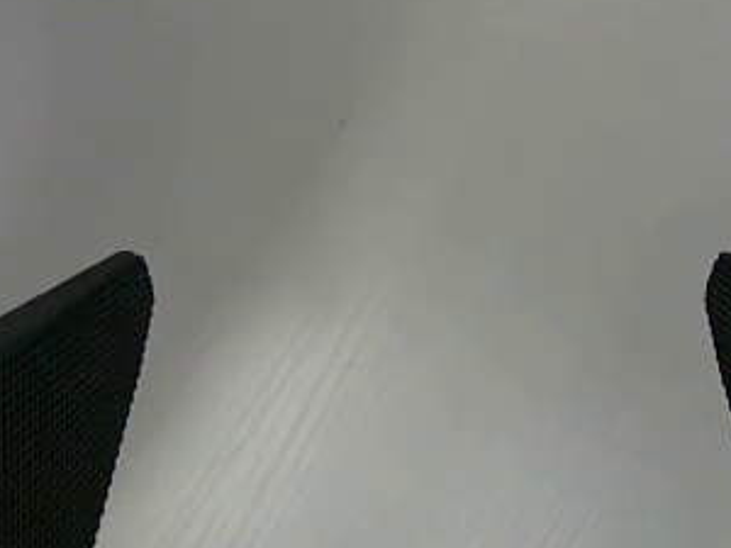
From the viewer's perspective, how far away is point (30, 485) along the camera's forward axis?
0.378 ft

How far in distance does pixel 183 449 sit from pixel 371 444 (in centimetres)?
7.5

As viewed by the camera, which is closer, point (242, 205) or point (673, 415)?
point (242, 205)

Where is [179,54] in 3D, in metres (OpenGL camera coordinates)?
(-0.074, 0.088, -0.384)

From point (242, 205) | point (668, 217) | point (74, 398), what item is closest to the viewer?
point (74, 398)

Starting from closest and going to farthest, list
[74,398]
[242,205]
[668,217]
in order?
[74,398] < [242,205] < [668,217]

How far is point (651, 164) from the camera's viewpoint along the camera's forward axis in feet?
1.365

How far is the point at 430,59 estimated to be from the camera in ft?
1.309

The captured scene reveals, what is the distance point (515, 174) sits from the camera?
40.7 cm

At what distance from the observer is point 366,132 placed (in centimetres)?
39.7

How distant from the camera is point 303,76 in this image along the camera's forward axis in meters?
0.392

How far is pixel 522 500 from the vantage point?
1.364 feet

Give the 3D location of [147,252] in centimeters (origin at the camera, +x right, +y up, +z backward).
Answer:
(-8.5, 0.9, -38.7)

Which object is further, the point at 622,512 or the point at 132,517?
the point at 622,512

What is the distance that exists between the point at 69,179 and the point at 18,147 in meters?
0.023

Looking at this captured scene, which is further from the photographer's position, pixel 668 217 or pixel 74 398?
pixel 668 217

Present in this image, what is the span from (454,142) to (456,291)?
0.206ft

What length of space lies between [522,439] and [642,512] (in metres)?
0.065

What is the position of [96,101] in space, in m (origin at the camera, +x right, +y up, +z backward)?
(-0.105, 0.069, -0.381)

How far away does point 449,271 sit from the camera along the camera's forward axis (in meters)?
0.405

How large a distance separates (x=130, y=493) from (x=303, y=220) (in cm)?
12.5

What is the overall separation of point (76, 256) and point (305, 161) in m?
0.096

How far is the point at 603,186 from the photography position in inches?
16.27
